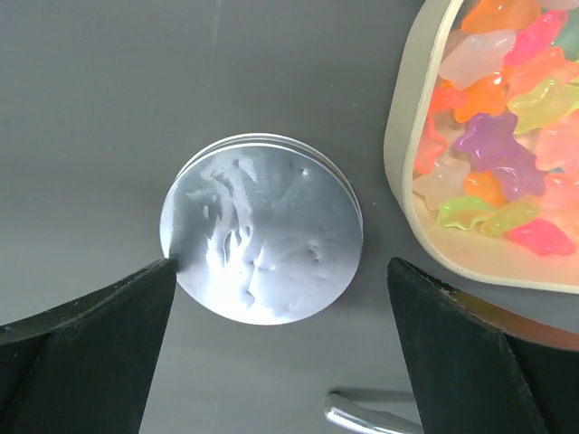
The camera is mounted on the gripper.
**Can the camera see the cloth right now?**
no

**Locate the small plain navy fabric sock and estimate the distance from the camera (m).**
This photo doesn't show any small plain navy fabric sock.

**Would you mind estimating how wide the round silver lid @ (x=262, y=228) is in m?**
about 0.082 meters

